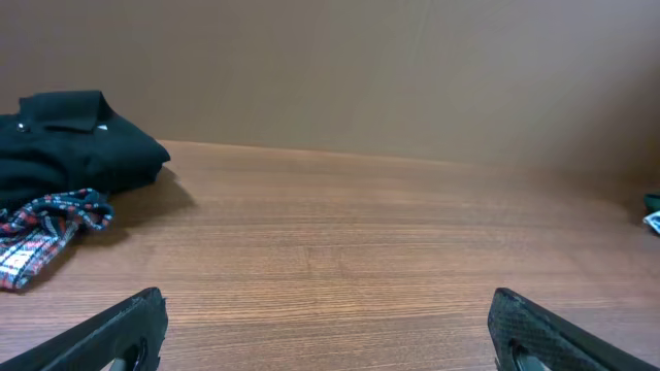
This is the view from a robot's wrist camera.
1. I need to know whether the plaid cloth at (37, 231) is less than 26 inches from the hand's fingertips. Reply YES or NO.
YES.
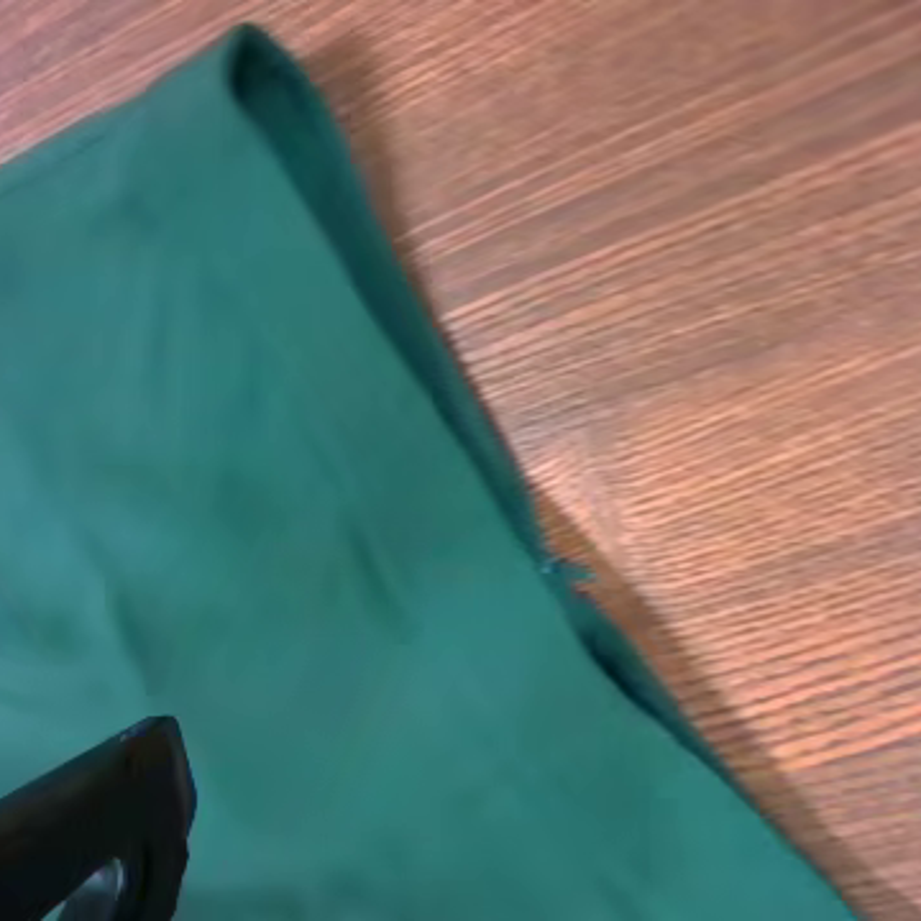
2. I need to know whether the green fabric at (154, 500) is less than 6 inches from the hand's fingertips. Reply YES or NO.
NO.
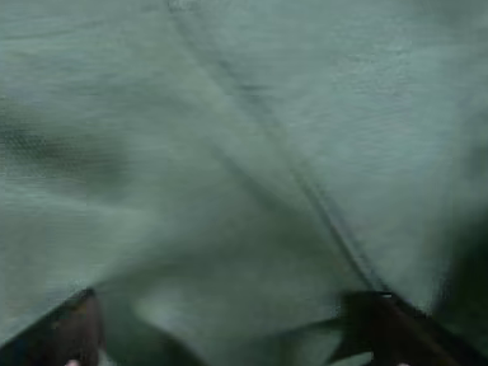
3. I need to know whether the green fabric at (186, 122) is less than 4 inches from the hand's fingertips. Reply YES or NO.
YES.
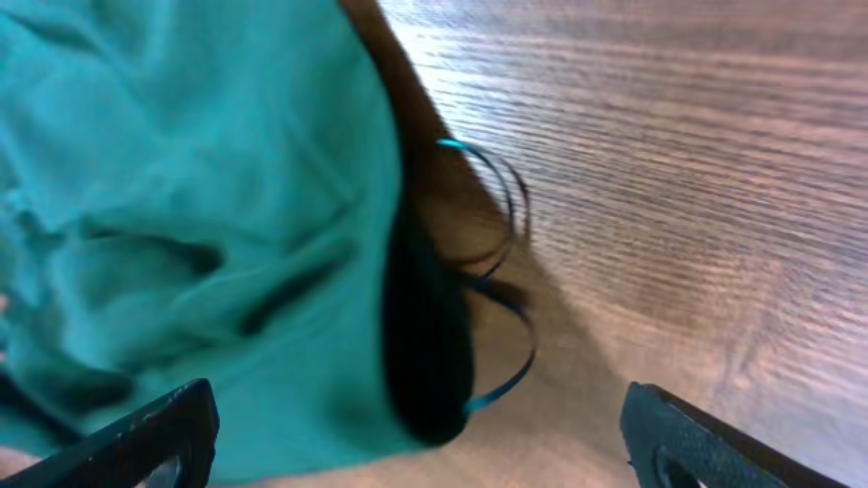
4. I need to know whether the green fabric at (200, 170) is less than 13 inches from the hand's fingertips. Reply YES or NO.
YES.
